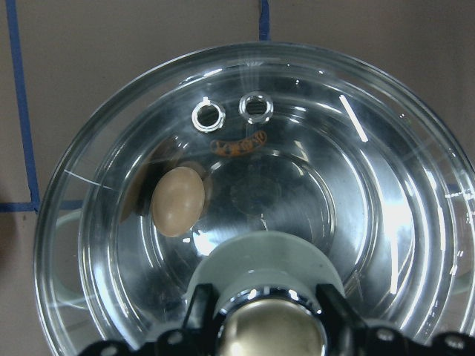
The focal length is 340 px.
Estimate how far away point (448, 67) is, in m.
0.32
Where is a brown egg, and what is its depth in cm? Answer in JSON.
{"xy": [179, 193], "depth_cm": 26.2}
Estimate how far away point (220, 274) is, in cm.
15.1
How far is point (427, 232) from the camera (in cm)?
21.8
